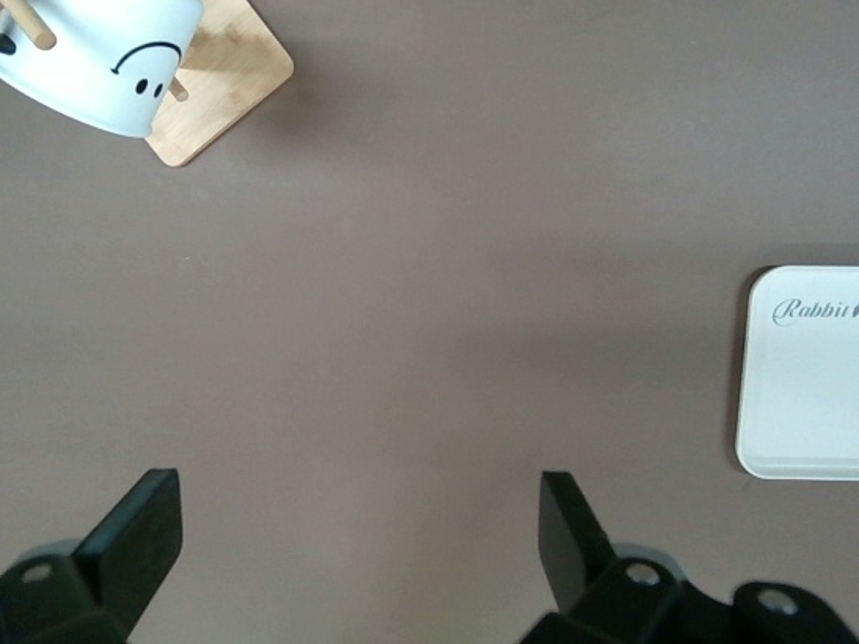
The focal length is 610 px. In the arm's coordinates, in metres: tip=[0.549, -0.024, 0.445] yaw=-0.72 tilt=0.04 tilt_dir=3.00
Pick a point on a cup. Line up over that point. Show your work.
Cup: pixel (123, 19)
Spot straight below the gripper: (404, 286)
Offset right in the picture ≈ -0.134 m
Offset up in the picture ≈ 0.177 m
Picture right, in the arm's axes = (cos(yaw), sin(yaw)) = (cos(-0.72), sin(-0.72)) = (0.752, -0.659)
Picture up, in the arm's axes = (-sin(yaw), cos(yaw)) = (0.659, 0.752)
Move = offset right × picture right + offset up × picture up = -0.134 × (0.752, -0.659) + 0.177 × (0.659, 0.752) = (0.016, 0.221) m
New position = tip + move = (0.549, -0.024) + (0.016, 0.221) = (0.565, 0.197) m
Length of the move = √(0.016² + 0.221²) = 0.222 m
Already lined up (within 0.02 m)? 0.222 ≥ 0.02, so no
